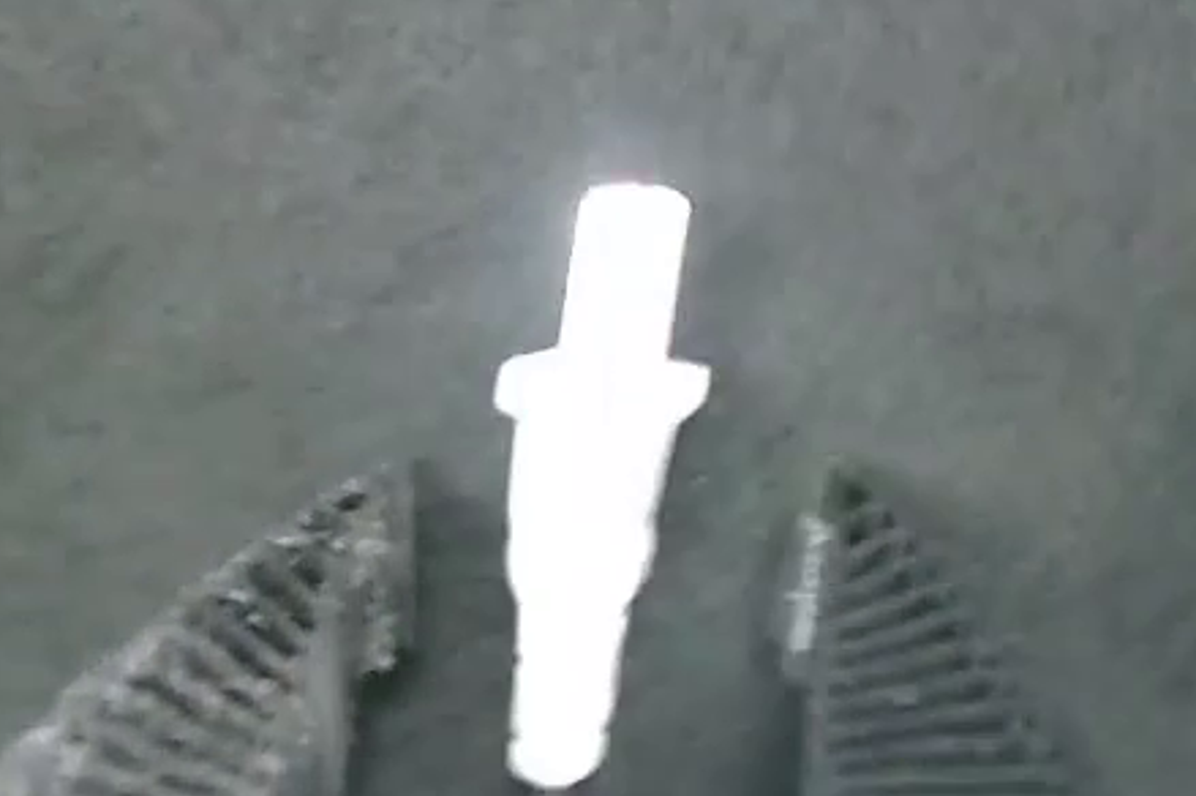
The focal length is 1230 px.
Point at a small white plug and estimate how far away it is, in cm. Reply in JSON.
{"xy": [592, 462], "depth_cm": 11.2}
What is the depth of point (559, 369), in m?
0.11
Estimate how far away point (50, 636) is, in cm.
11.9
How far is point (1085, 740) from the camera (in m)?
0.13
